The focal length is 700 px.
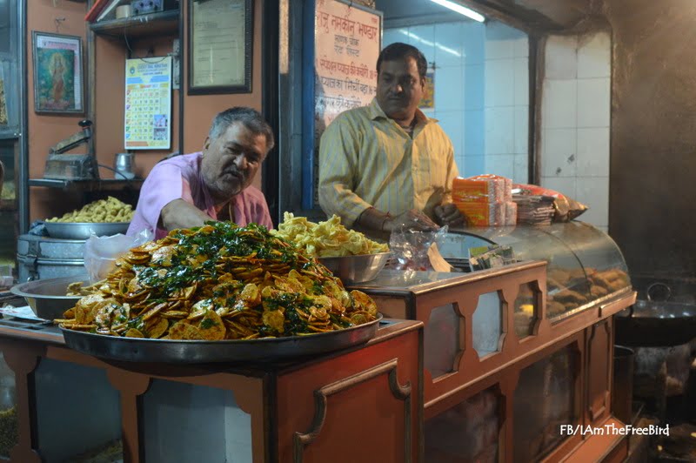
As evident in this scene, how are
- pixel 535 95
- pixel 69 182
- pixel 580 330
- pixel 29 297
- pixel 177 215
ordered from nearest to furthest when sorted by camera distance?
pixel 29 297
pixel 177 215
pixel 580 330
pixel 69 182
pixel 535 95

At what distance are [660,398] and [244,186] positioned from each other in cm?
289

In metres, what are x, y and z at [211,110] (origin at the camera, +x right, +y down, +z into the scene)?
(-0.81, -0.72, 4.16)

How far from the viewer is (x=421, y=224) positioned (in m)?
2.96

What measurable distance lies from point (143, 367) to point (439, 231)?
1409mm

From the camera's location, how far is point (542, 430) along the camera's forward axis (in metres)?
2.88

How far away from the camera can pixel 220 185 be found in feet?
8.44

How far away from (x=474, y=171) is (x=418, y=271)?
13.6 feet

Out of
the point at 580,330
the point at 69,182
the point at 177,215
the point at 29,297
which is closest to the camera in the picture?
the point at 29,297

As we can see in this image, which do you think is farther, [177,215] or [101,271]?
[177,215]

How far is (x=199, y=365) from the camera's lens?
1316mm

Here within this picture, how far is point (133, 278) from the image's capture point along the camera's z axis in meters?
1.47

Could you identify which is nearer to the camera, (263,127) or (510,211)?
(263,127)

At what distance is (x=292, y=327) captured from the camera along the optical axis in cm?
130

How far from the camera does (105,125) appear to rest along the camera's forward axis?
538 cm

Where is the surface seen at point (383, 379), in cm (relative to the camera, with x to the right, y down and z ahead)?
(8, 34, 159)

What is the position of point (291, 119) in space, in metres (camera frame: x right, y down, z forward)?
(-0.31, -0.62, 3.86)

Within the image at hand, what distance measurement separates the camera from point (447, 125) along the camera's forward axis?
20.6 ft

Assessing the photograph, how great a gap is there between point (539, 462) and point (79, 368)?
187cm

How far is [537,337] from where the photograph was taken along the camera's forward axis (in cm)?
268

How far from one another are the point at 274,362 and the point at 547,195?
283cm

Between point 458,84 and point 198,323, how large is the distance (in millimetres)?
5298
